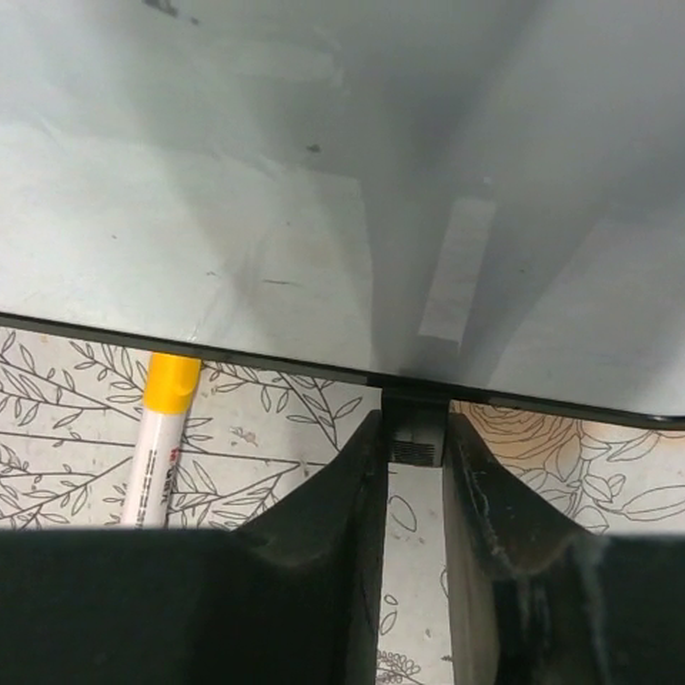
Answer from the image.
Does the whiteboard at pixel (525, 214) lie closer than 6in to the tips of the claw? Yep
